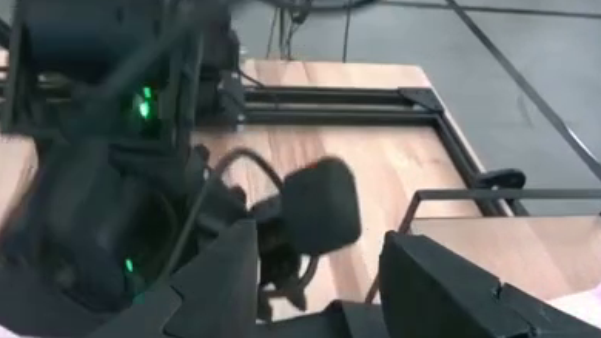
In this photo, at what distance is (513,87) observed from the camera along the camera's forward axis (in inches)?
105.38

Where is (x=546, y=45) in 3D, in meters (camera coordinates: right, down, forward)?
(1.486, -0.751, 3.088)

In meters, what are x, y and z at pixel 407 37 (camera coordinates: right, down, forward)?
(0.615, -0.760, 2.910)

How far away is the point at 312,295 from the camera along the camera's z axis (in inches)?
21.42

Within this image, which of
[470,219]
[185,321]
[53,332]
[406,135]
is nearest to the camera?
[185,321]

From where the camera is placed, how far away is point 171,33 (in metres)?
0.22

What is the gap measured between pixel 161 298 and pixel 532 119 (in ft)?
8.73

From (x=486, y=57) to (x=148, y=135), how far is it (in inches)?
115.44

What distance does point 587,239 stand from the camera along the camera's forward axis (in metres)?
0.46

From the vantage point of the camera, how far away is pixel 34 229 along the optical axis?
7.33 inches

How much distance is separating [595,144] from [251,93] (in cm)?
216.8

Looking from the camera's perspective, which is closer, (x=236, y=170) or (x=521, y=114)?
(x=236, y=170)

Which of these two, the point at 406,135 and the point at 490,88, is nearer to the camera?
the point at 406,135

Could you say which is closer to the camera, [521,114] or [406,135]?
[406,135]

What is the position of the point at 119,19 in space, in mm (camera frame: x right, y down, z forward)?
(-78, -65, 209)

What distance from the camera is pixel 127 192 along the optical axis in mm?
226

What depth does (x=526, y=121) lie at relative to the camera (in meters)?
2.46

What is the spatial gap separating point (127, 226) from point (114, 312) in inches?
1.47

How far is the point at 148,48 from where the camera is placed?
0.21 meters

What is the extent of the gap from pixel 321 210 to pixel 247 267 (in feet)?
0.65

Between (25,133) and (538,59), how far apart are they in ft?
10.45

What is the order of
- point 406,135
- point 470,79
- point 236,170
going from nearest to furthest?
point 236,170
point 406,135
point 470,79

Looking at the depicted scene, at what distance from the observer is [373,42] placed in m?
2.82
